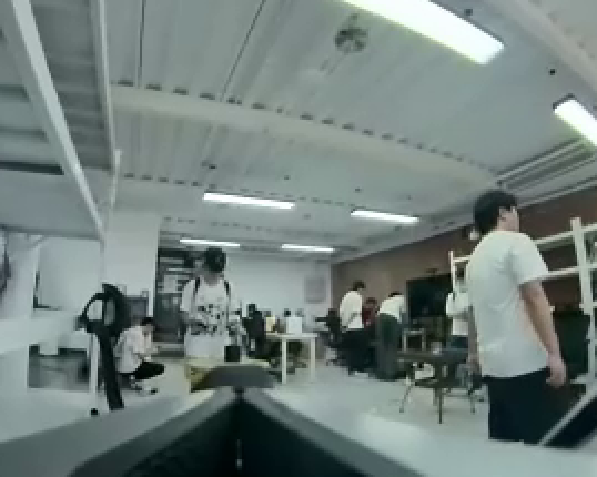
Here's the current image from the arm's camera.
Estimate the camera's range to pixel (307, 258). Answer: 5.86 m
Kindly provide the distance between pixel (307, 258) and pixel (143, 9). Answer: 4.66 m
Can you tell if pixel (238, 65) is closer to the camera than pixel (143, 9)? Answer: Nope
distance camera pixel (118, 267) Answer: 4.60 m
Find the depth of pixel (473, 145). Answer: 3.71 m
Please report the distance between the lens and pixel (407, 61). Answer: 2.38 m
